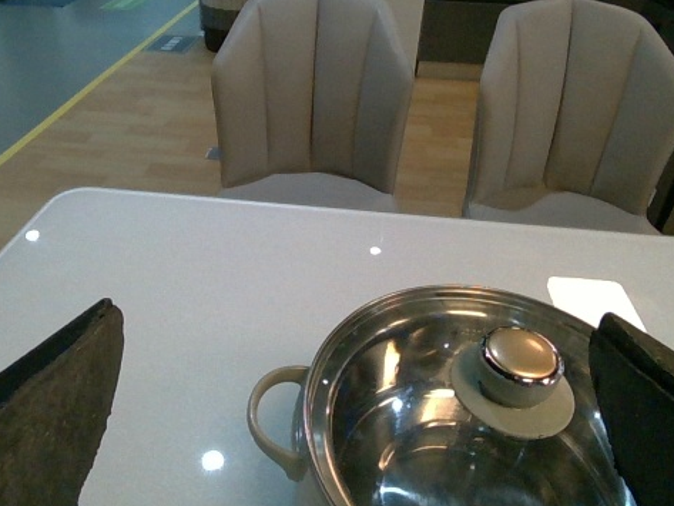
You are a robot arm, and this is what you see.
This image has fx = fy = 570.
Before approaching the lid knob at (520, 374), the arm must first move 4.4 inches to the right and 6.5 inches down.
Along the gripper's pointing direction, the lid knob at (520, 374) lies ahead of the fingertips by 5.7 inches.
